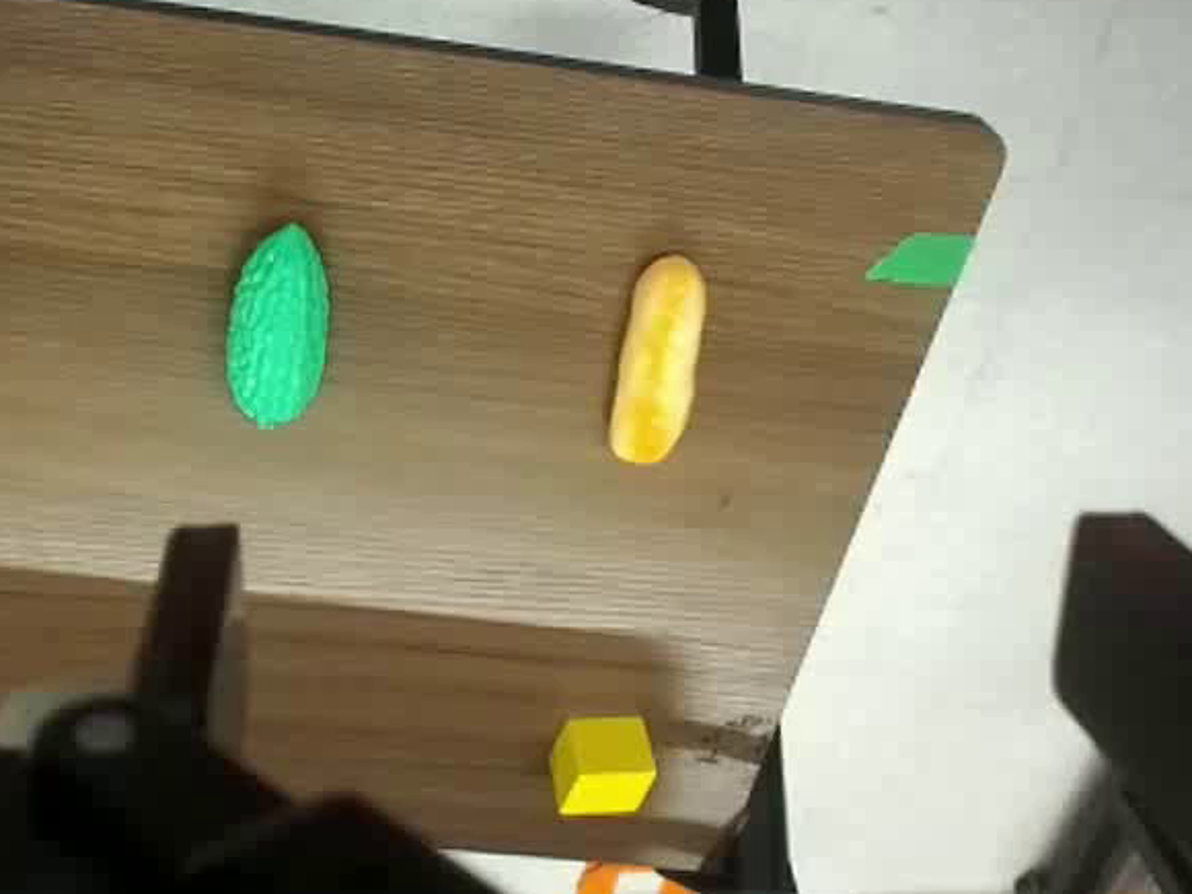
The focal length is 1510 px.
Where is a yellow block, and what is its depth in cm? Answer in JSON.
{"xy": [603, 749], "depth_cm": 80.4}
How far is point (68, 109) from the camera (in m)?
0.606
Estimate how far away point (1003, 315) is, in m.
1.498
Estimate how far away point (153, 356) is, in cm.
67.0
